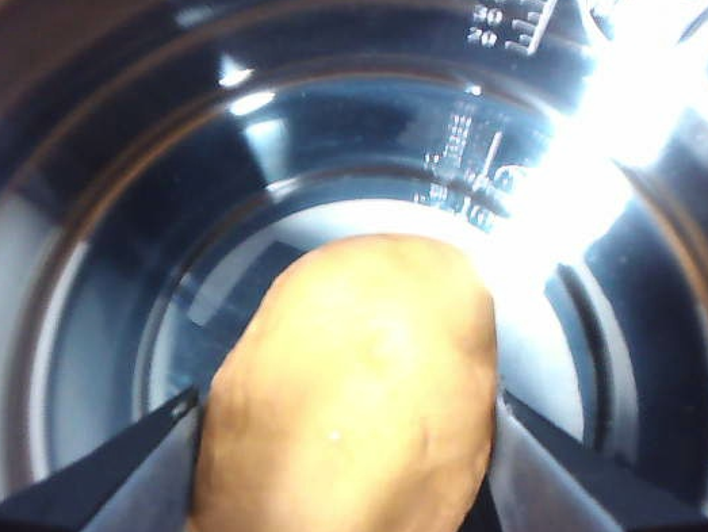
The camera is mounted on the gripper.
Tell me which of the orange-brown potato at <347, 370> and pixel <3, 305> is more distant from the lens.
Pixel <3, 305>.
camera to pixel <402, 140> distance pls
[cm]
17 centimeters.
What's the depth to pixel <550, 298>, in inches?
7 inches.
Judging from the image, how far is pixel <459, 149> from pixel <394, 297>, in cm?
7 centimeters.
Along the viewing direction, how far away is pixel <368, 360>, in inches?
4 inches.
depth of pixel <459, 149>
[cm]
17 centimeters.
